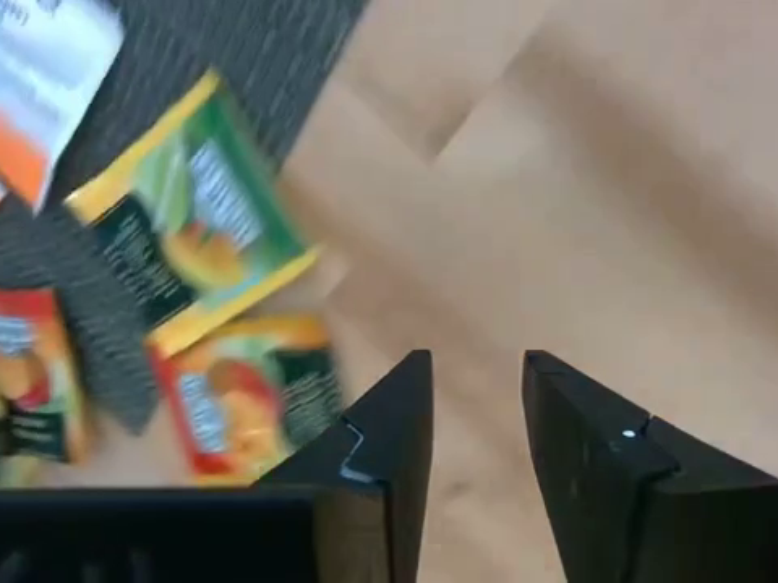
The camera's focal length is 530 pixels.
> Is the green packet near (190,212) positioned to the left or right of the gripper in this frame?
left
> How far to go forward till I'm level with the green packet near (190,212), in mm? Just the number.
73
